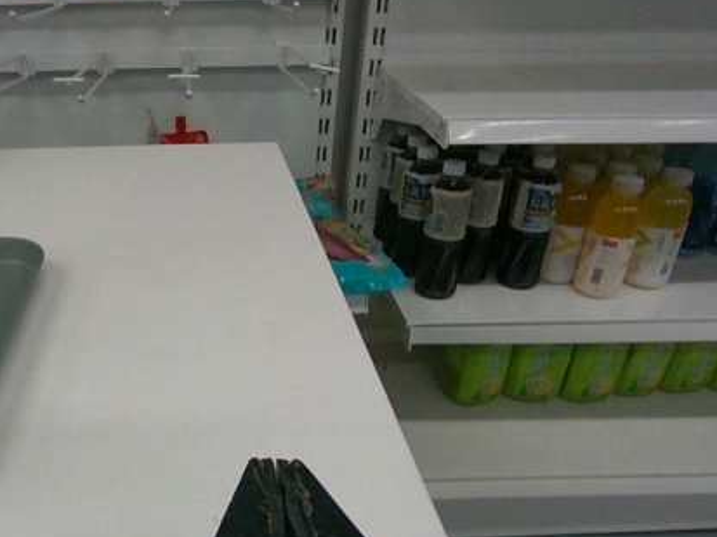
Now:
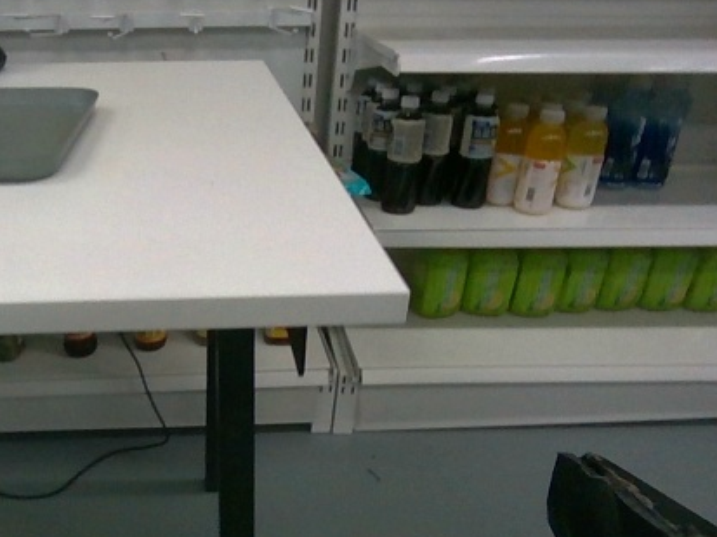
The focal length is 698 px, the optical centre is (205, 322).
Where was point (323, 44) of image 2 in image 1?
[343, 82]
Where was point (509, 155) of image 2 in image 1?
[571, 227]
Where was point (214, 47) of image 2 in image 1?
[212, 90]
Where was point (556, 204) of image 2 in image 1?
[625, 283]
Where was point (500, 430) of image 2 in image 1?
out of view
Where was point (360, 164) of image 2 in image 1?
[386, 232]
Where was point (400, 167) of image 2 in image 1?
[439, 245]
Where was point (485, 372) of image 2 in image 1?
[537, 484]
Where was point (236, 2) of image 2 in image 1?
[239, 37]
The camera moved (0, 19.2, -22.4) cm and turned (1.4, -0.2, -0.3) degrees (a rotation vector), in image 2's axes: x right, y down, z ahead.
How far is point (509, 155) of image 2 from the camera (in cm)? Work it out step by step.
In image 1: (571, 227)
Lens distortion: small
Without the rotation = (571, 227) rotated by (-1.4, 0.2, 0.3) degrees = (573, 246)
Shift in y = 246 - 155 = 91 px
Pixels from centre = 246 - 322 = -76 px
Depth = (focal length * move down - pixels from centre * move ahead) / shift = (698 * 19.2 - (-76) * (-22.4)) / 91 = (13401.6 - 1702.4) / 91 = 11699.2 / 91 = 128.6 cm
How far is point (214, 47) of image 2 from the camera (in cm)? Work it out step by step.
In image 1: (212, 90)
Lens distortion: small
Without the rotation = (212, 90) rotated by (-1.4, 0.2, 0.3) degrees = (216, 109)
Shift in y = 109 - 47 = 62 px
Pixels from centre = 109 - 322 = -213 px
Depth = (focal length * move down - pixels from centre * move ahead) / shift = (698 * 19.2 - (-213) * (-22.4)) / 62 = (13401.6 - 4771.2) / 62 = 8630.4 / 62 = 139.2 cm
